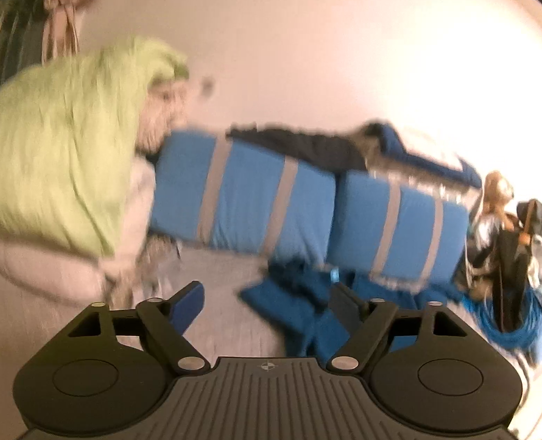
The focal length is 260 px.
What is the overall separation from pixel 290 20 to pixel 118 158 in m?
0.84

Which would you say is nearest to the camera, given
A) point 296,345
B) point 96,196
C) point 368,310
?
point 368,310

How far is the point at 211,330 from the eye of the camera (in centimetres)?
47.6

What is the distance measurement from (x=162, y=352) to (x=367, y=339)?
62 millimetres

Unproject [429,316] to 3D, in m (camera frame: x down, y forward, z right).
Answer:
(0.035, 0.077, 0.059)

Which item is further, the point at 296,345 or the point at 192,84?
the point at 192,84

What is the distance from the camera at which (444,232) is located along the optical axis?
30.35 inches

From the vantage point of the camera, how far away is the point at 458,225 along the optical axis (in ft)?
2.55

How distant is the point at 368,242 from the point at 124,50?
0.83 m

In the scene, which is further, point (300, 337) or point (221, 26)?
point (221, 26)

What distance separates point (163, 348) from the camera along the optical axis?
64 millimetres

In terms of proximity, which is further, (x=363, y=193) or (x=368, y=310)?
(x=363, y=193)

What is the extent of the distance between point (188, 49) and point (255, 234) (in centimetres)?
76.7

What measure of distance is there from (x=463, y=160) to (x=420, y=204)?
336mm

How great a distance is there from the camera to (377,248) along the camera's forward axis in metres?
0.76

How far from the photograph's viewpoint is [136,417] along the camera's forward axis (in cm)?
3.6

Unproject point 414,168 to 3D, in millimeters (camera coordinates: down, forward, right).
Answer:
(-193, 832, 527)

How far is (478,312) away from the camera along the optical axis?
0.66 meters

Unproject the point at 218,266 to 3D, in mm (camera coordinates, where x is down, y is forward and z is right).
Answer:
(127, 686, -142)

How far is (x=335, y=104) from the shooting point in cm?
92.5

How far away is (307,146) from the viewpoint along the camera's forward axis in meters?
0.78

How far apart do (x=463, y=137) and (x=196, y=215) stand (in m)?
1.19

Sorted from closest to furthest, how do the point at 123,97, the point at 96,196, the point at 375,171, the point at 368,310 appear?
the point at 368,310
the point at 96,196
the point at 123,97
the point at 375,171
